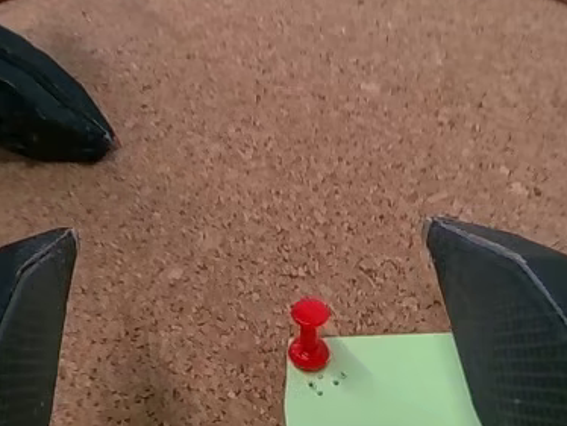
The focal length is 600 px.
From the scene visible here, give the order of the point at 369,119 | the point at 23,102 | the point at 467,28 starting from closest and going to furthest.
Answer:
1. the point at 23,102
2. the point at 369,119
3. the point at 467,28

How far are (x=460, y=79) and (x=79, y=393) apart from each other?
13.9cm

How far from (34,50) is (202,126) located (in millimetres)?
53

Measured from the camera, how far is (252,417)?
0.372ft

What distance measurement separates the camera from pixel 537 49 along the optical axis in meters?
0.20

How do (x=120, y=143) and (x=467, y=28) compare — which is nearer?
(x=120, y=143)

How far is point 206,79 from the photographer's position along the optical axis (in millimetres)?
191

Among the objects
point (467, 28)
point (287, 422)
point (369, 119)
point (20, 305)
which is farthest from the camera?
point (467, 28)

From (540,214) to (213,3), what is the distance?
0.14 metres

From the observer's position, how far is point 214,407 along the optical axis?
115mm

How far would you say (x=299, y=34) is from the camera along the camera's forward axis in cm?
20.8

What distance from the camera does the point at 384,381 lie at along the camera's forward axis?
118 mm

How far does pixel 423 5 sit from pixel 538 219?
0.343 ft

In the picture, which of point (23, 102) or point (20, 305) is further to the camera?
point (23, 102)

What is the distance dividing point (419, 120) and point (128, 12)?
12.4 cm

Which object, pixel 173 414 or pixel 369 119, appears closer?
pixel 173 414

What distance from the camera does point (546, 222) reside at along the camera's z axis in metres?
0.15

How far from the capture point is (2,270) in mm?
77

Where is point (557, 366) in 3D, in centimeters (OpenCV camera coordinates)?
(3.1, 1.8, 7.5)

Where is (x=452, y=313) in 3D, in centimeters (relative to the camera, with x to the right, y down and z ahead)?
(2.8, 1.7, 10.7)

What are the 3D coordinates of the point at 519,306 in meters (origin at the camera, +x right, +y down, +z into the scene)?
(0.030, 0.012, 0.083)

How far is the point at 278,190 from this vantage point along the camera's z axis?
155 mm
